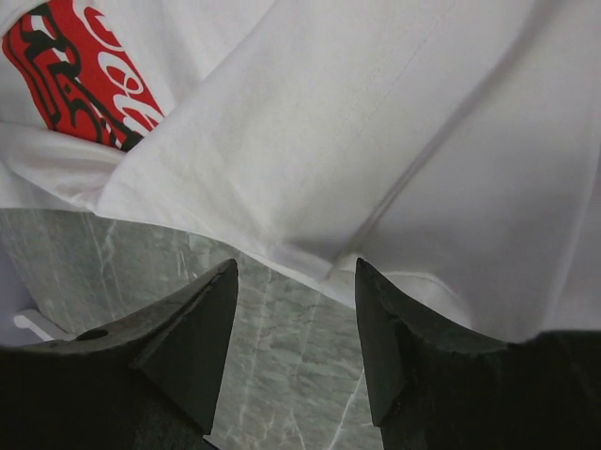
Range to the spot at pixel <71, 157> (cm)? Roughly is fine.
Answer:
Approximately 28 centimetres.
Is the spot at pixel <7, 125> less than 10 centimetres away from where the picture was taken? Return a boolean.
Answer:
False
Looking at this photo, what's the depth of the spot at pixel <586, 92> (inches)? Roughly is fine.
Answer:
Approximately 4 inches.
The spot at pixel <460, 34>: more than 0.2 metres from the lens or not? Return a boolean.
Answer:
False
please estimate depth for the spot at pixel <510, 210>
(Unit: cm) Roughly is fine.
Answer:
Approximately 13 centimetres.
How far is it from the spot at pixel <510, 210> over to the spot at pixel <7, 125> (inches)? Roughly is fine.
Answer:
Approximately 17 inches.
